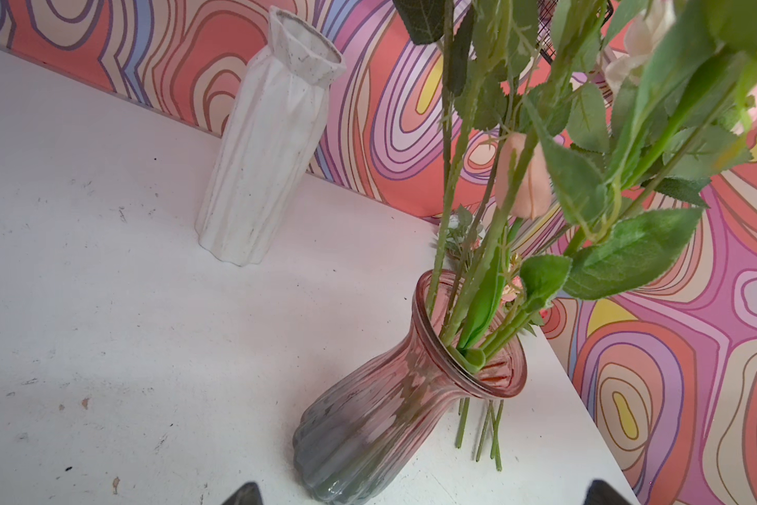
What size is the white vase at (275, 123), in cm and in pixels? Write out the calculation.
Actual size ≈ 24.5 cm
Opposite edges: (225, 260), (311, 27)
Size in pixels = √((311 - 225)² + (260 - 27)²) = 248 px
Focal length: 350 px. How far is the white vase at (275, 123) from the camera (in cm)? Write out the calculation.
Distance from the camera = focal length × actual size / size in pixels = 350 × 24.5 / 248 = 34.6 cm
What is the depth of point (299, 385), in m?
0.377
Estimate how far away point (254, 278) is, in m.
0.422
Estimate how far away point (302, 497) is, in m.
0.315
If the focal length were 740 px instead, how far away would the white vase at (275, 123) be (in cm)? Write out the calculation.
Distance from the camera = focal length × actual size / size in pixels = 740 × 24.5 / 248 = 73.1 cm
